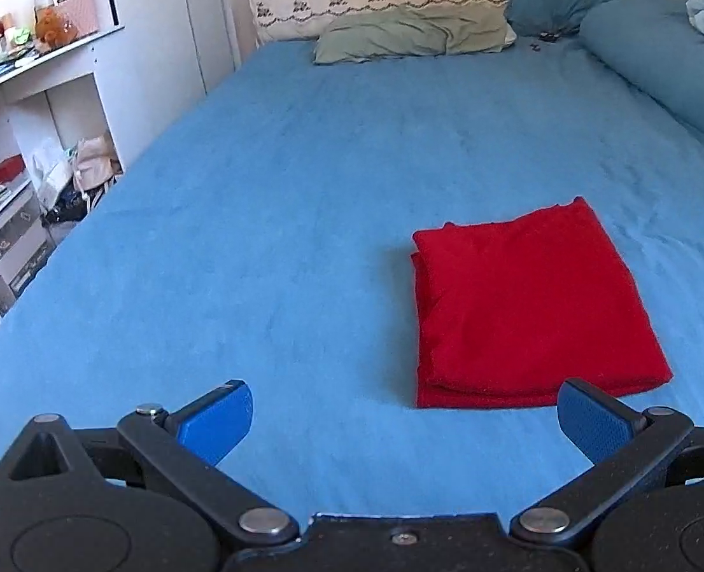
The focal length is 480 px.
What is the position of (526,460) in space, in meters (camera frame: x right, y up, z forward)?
(0.130, -0.134, 0.323)

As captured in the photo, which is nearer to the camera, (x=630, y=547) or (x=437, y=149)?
(x=630, y=547)

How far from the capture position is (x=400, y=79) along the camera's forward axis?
3.733ft

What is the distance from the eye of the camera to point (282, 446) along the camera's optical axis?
0.369 metres

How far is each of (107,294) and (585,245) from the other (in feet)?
1.954

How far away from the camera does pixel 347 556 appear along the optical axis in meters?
0.055

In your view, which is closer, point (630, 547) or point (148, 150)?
point (630, 547)

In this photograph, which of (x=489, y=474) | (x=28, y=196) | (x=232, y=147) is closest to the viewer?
(x=489, y=474)

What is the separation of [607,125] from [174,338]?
82.8cm

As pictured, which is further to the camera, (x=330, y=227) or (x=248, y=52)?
(x=248, y=52)

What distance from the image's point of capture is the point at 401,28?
1343mm

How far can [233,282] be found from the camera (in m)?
0.554

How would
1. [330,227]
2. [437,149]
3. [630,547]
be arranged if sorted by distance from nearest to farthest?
[630,547] → [330,227] → [437,149]

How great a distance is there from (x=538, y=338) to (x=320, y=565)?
1.257ft

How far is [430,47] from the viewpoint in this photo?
133.0cm

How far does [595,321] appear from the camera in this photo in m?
0.399

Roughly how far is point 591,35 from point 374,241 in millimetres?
1123

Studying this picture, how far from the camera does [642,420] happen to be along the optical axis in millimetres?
87

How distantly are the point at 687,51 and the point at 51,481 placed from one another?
3.579ft

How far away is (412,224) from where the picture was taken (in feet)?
1.956

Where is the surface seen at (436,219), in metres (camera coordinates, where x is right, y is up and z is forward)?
(0.109, 0.086, 0.595)

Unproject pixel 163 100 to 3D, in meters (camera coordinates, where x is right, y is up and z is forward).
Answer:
(-0.610, 0.578, 1.327)

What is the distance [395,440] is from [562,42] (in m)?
1.521
